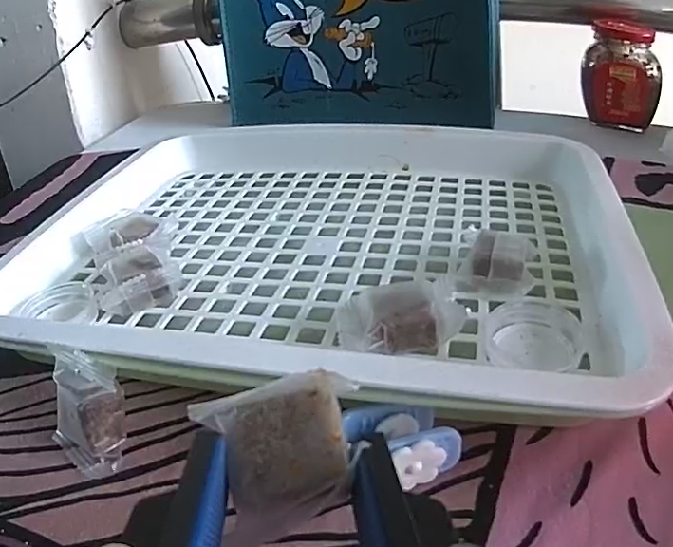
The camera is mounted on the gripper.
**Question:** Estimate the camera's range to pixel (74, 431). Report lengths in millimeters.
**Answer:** about 195 mm

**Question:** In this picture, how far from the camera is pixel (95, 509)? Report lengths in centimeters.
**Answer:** about 18.2 cm

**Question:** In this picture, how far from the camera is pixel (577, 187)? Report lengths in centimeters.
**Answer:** about 33.0 cm

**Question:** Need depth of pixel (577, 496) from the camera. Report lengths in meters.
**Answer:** about 0.174 m

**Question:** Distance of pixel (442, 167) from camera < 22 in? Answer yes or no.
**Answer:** yes

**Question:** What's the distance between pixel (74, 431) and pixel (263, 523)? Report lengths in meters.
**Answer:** about 0.114 m

